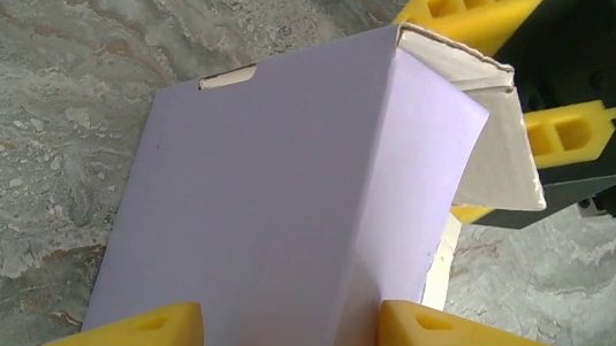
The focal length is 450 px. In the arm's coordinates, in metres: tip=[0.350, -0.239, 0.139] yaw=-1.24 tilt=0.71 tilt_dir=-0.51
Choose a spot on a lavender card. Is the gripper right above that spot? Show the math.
Lavender card: at (276, 204)
Going straight down, the gripper lands at: (288, 327)
Gap right in the image ≈ 0.003 m
Gap up in the image ≈ 0.024 m
Image right, in the arm's axes = (cos(yaw), sin(yaw)) = (cos(-1.24), sin(-1.24)) = (0.325, -0.946)
Image up, in the arm's axes = (-sin(yaw), cos(yaw)) = (0.946, 0.325)
Move = gap right · image right + gap up · image up = 0.003 · (0.325, -0.946) + 0.024 · (0.946, 0.325) = (0.024, 0.005) m
Target = tip + move = (0.350, -0.239) + (0.024, 0.005) = (0.374, -0.234) m
Distance to move = √(0.024² + 0.005²) = 0.025 m
Lined up (within 0.02 m)? 0.025 ≥ 0.02, so no
